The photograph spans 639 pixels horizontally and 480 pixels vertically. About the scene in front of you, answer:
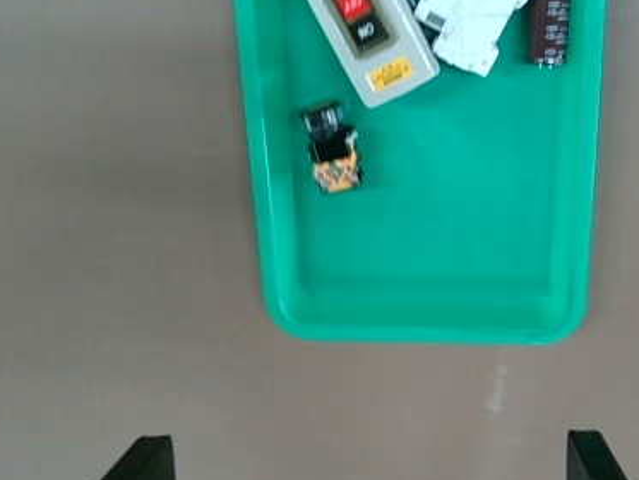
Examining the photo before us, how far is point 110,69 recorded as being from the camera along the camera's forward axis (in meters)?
0.548

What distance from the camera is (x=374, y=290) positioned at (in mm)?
577

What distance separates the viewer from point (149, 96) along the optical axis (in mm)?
550

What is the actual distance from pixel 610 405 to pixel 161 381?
41.6 centimetres

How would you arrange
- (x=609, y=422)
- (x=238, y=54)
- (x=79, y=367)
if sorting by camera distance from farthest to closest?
(x=79, y=367)
(x=609, y=422)
(x=238, y=54)

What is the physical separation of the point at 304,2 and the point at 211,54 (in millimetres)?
85

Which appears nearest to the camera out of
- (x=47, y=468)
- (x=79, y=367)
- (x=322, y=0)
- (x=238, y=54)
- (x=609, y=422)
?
(x=322, y=0)

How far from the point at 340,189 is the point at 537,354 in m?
0.230

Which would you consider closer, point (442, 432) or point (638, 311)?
point (638, 311)

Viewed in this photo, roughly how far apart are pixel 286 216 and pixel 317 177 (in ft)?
0.176

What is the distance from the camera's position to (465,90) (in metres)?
0.492

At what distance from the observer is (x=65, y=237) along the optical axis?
0.619 m

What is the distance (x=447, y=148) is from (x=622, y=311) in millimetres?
206

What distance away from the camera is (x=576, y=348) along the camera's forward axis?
560 millimetres

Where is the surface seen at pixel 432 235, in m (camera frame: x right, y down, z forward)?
(0.094, -0.004, 0.545)

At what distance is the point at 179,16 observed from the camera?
1.703ft

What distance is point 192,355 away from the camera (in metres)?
0.643

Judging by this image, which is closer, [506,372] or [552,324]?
[552,324]

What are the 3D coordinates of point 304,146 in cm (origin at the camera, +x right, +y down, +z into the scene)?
(-1.1, -7.5, 53.5)

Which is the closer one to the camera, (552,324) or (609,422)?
(552,324)

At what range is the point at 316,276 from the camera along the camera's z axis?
58.3 cm

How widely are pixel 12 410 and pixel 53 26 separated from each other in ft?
1.263

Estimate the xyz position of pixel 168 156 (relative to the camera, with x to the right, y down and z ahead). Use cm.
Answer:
(-12.2, -7.0, 56.8)
